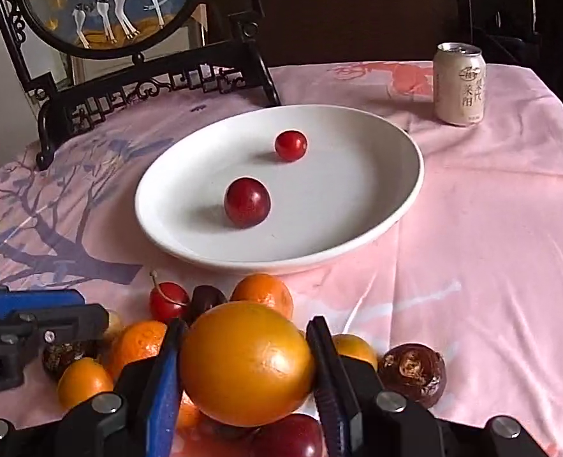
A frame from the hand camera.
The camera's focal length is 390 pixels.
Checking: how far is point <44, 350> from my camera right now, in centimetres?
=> 22.7 cm.
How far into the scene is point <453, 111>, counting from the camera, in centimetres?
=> 41.5 cm.
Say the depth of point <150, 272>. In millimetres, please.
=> 306 mm.
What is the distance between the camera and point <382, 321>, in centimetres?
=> 24.0 cm.
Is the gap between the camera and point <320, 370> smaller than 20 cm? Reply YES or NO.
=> YES.
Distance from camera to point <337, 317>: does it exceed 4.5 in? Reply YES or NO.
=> YES.
